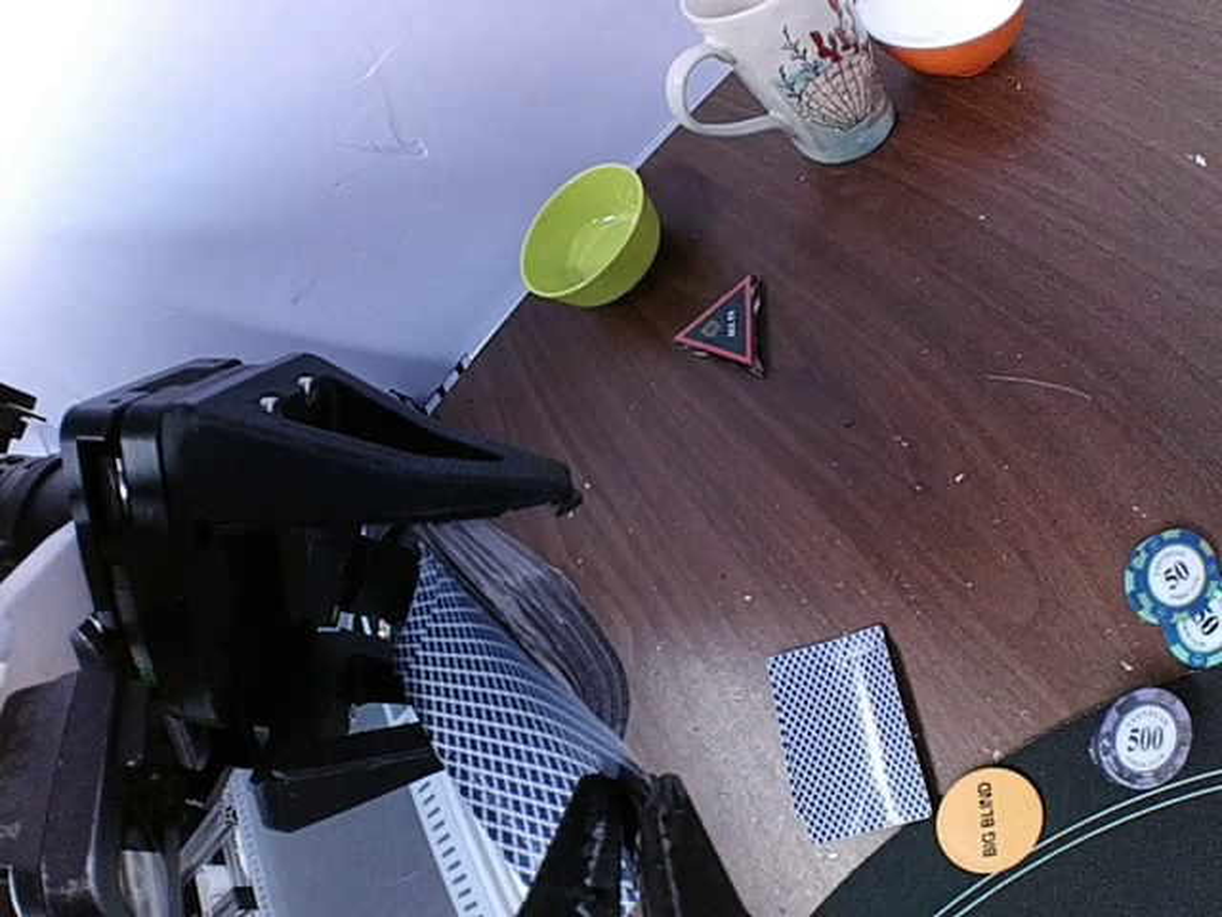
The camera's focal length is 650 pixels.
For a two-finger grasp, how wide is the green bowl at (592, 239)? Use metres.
0.108 m
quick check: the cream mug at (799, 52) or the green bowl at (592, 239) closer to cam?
the cream mug
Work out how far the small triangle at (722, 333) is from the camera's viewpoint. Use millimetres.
388 mm
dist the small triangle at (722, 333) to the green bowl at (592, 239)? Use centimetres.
15.6 cm
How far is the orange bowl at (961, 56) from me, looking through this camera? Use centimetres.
30.0 cm
